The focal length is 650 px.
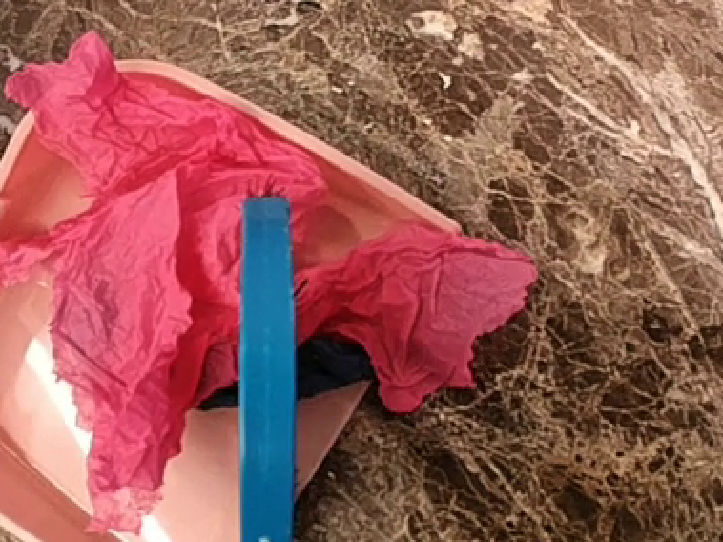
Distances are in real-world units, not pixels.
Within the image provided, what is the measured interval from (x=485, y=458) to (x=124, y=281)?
0.109 m

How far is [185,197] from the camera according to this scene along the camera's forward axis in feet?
0.487

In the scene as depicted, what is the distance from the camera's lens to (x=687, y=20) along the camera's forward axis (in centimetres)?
20.3

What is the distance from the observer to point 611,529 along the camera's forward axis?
0.553 feet

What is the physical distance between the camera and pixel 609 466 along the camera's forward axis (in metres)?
0.173

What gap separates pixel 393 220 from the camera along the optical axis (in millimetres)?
190

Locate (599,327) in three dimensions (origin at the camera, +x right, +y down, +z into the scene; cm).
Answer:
(7.0, 1.5, 18.3)

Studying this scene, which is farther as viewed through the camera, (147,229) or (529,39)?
(529,39)

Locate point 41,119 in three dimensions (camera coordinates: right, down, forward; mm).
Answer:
(-84, -42, 158)

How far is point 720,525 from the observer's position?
164 mm

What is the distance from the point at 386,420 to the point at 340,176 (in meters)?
0.070

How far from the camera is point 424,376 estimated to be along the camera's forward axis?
0.168 m

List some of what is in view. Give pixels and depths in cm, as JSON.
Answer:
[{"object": "brush", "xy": [266, 449], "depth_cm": 8.6}]

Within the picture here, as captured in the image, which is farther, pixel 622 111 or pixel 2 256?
pixel 622 111

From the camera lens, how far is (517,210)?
19.4 centimetres

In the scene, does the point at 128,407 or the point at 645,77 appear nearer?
the point at 128,407

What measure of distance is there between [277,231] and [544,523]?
0.122 metres

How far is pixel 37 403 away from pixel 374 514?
0.369 ft
